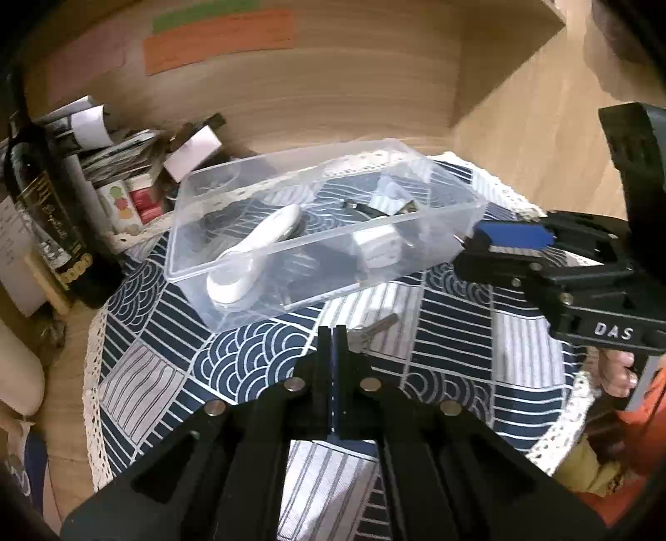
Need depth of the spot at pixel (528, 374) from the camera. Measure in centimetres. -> 15.2 centimetres
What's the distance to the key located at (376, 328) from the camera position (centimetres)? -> 19.0 centimetres
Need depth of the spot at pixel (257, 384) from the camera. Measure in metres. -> 0.156 metres
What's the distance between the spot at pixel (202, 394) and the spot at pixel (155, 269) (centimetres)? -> 14.3 centimetres
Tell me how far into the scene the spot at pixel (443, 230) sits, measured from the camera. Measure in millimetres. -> 197 millimetres
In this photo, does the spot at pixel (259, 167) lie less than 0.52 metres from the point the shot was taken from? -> yes
